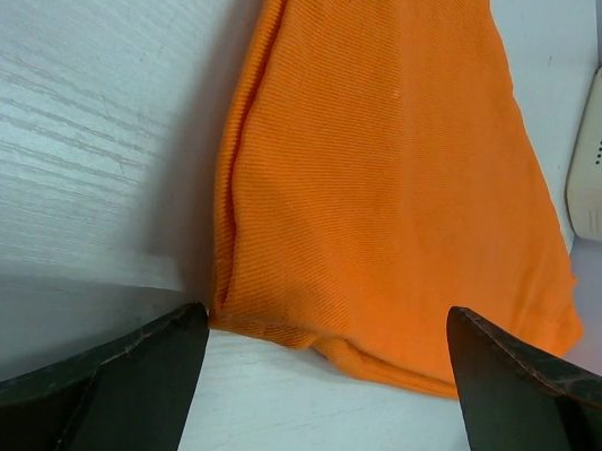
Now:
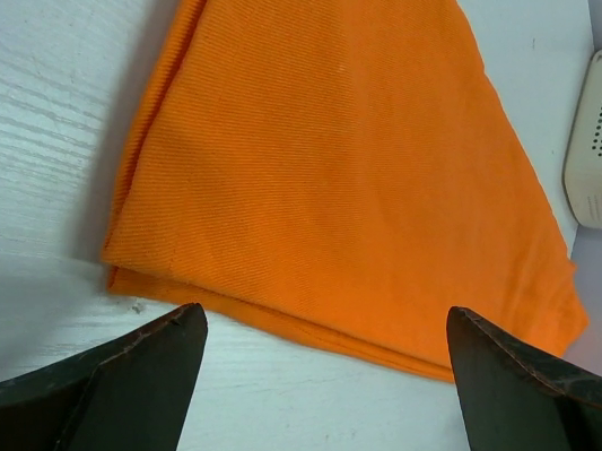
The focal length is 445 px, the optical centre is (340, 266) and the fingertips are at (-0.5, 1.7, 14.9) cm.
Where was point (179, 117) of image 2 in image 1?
[257, 150]
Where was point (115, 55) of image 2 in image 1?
[180, 89]
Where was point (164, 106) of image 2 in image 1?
[245, 139]
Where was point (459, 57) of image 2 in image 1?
[492, 77]
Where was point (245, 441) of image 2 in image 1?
out of view
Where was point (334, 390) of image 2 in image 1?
[362, 419]
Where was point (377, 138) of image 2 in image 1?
[418, 163]
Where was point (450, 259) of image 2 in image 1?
[470, 278]
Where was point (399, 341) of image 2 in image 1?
[423, 364]
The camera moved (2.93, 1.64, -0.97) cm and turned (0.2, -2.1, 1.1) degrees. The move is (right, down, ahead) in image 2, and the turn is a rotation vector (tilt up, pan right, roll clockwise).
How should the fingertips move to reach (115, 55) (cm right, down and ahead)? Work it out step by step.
In image 1: (180, 89)
Lens distortion: small
Without the rotation = (180, 89) rotated by (-0.2, 2.1, -1.1) degrees = (195, 96)
Shift in x = 195 - 115 = 80 px
Pixels from centre = 195 - 340 = -145 px
Depth = (focal length · move right - pixels from centre · move ahead) / shift = (445 · 2.93 - (-145) · (-0.97)) / 80 = (1303.85 - 140.65) / 80 = 1163.2 / 80 = 14.5 cm
Right of the camera = (x - centre x) · depth / focal length = (115 - 340) · 14.5 / 445 = -7.3 cm
Down from the camera = (y - centre y) · depth / focal length = (55 - 266) · 14.5 / 445 = -6.9 cm
From the fingertips = (right, down, depth) - fingertips = (-7.3, -6.9, 14.5) - (-0.5, 1.7, 14.9) = (-6.8, -8.6, -0.4) cm
Between the fingers? no
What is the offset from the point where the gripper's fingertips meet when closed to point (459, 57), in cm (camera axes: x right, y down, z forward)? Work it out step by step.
In image 1: (492, 77)
Lens distortion: small
Without the rotation = (492, 77) rotated by (-0.2, 2.1, -1.1) degrees = (506, 73)
Shift in x = 506 - 459 = 47 px
Pixels from centre = 506 - 340 = 166 px
Depth = (focal length · move right - pixels from centre · move ahead) / shift = (445 · 2.93 - 166 · (-0.97)) / 47 = (1303.85 - (-161.02)) / 47 = 1464.87 / 47 = 31.2 cm
Right of the camera ≈ 8.4 cm
Down from the camera ≈ -14.8 cm
From the fingertips = (right, down, depth) - fingertips = (8.4, -14.8, 31.2) - (-0.5, 1.7, 14.9) = (8.9, -16.5, 16.3) cm
Between the fingers? no
